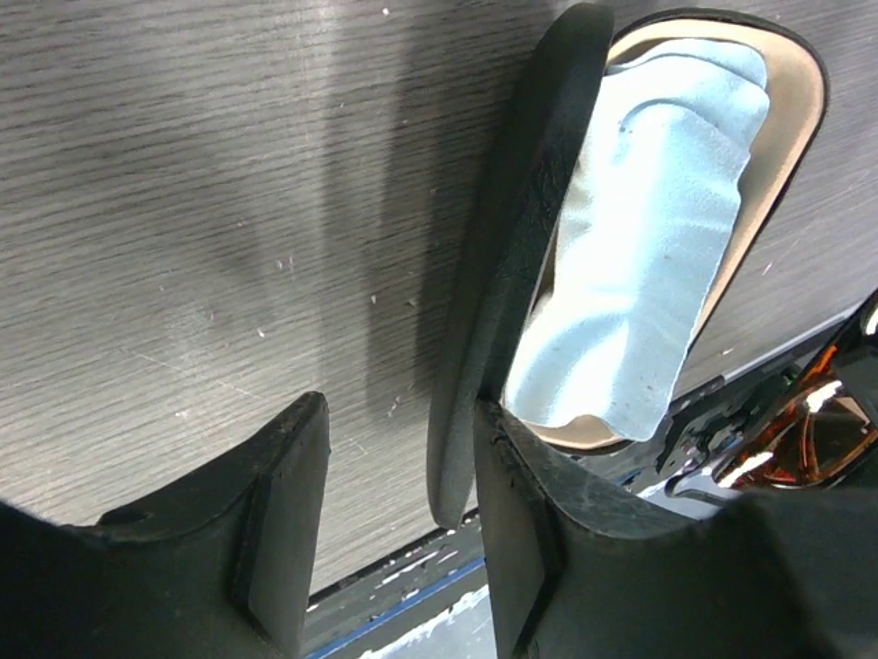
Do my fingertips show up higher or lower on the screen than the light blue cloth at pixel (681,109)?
lower
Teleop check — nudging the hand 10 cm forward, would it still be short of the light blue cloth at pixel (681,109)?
no
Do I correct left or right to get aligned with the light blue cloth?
right
